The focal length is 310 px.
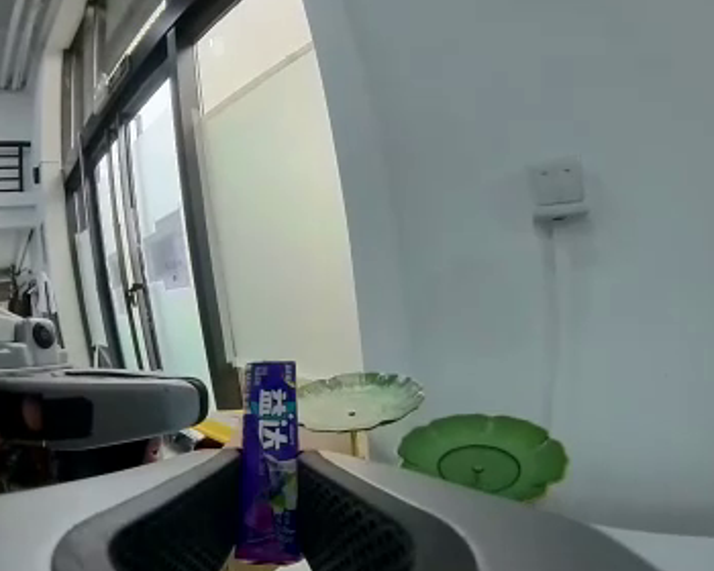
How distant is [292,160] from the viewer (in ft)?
3.606

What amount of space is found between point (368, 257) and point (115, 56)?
3240 mm

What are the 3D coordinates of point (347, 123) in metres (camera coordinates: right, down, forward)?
(-0.007, -0.327, 0.596)

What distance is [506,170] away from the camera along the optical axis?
49.9 cm

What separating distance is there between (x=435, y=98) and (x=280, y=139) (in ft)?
2.502

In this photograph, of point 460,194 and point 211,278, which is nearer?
point 460,194

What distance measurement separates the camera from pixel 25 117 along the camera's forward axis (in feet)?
8.419

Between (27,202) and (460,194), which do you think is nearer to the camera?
(460,194)

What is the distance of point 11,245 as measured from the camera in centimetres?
265.7

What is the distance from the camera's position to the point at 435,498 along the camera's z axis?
2.64 inches

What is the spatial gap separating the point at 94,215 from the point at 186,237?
170.3 cm

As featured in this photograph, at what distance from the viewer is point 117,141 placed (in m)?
1.687

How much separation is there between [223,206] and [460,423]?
51.01 inches

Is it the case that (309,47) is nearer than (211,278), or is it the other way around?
(309,47)

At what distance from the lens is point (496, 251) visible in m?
0.524

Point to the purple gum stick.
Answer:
[272, 457]

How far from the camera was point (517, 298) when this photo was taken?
1.699ft

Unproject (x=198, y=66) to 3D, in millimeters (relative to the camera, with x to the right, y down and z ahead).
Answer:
(-758, -1196, 1304)
